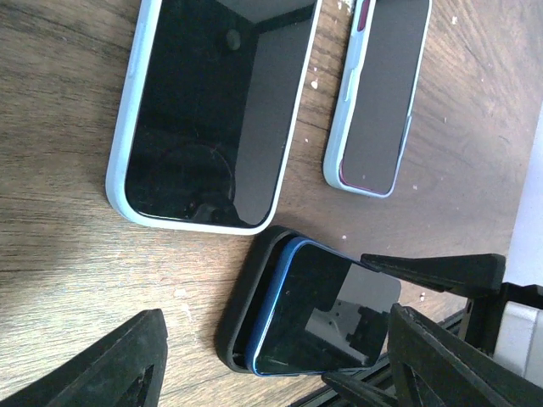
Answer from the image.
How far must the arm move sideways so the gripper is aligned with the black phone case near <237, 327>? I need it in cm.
Left 1.8 centimeters
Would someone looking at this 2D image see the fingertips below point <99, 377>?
No
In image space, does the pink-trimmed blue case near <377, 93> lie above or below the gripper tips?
Above
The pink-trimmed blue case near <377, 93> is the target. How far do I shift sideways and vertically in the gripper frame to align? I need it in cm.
Right 6.3 centimeters, up 4.9 centimeters
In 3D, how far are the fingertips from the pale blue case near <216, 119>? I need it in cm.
8.0 centimeters
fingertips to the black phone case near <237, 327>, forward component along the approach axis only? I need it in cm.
4.6 centimeters
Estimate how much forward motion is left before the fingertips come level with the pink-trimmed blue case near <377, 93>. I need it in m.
0.143 meters
